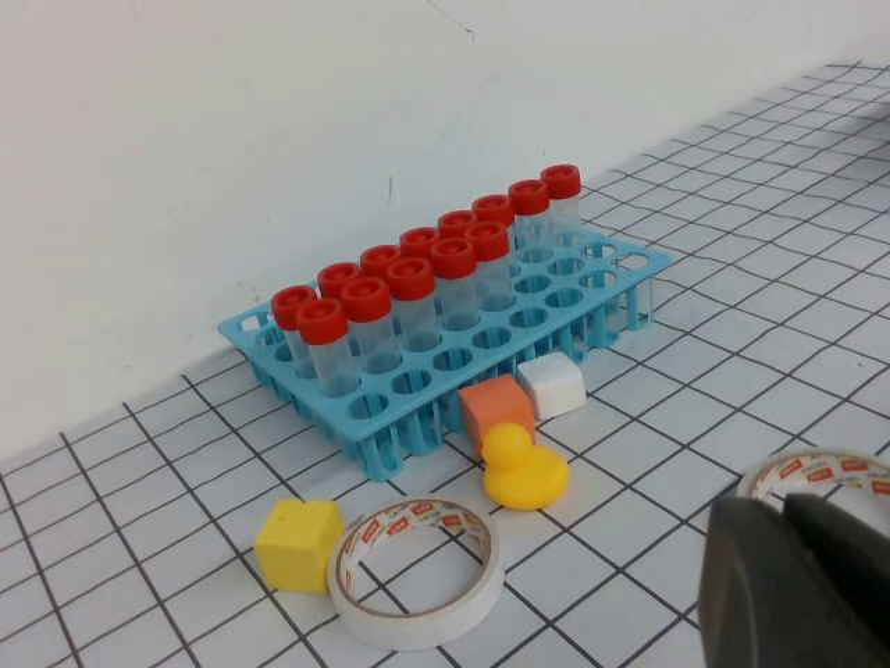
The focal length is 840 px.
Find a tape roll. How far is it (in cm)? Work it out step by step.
Location: (424, 629)
Endpoints: (332, 601), (499, 545)
Apparent size = √((499 − 332)² + (601 − 545)²) = 176 px
True size ≈ 8.6 cm
Depth = focal length × true size ÷ apparent size = 840 × 8.6 ÷ 176 = 41.0 cm
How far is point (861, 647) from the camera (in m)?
0.075
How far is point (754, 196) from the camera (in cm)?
80.0
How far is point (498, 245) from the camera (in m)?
0.546
